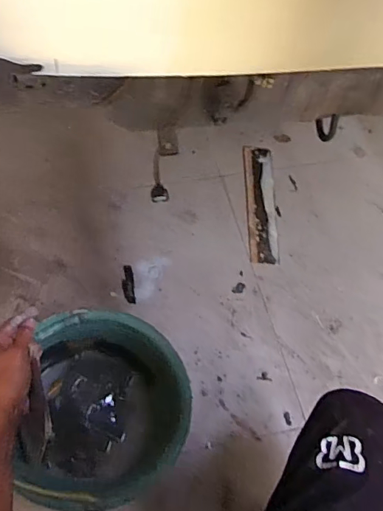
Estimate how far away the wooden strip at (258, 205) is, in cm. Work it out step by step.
Edges: (257, 147), (265, 263)
Real span ≈ 28.2 cm
Apparent span = √((265 - 257)² + (263 - 147)²) = 116 px
Focal length ≈ 450 px
Distance from the camera = focal length · real span / apparent span = 450 · 28.2 / 116 = 109.4 cm
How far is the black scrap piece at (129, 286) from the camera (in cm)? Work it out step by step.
Edges: (126, 264), (129, 303)
Real span ≈ 8.5 cm
Apparent span = √((129 - 126)² + (303 - 264)²) = 39 px
Distance from the camera = focal length · real span / apparent span = 450 · 8.5 / 39 = 98.1 cm
